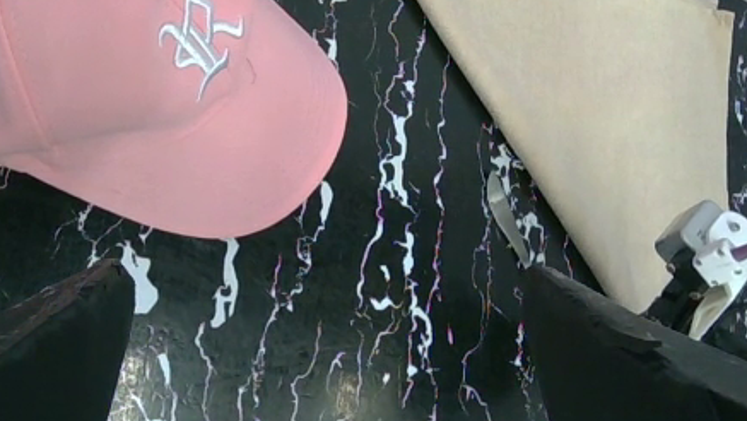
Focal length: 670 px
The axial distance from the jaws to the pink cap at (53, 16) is 13.1 cm.
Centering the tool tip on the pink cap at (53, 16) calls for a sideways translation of 10.8 cm to the left.
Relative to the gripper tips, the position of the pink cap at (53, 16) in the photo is higher.
